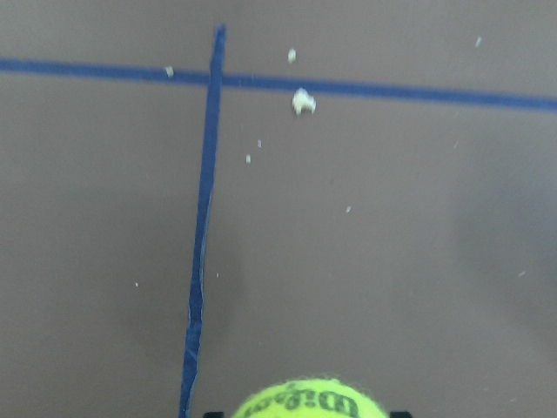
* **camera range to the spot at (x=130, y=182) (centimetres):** 25.1
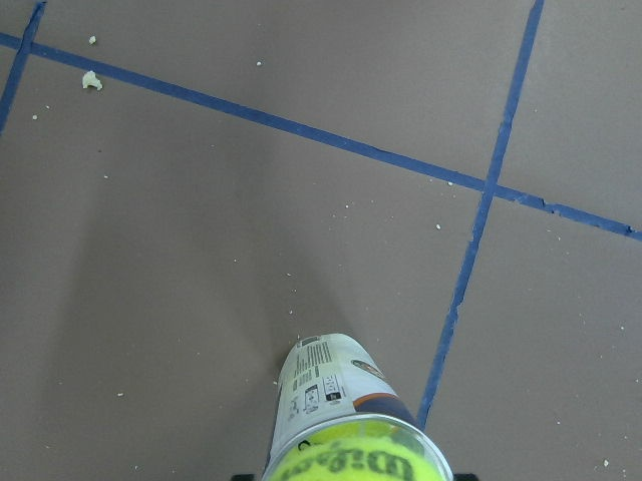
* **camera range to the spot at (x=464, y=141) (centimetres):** 39.0
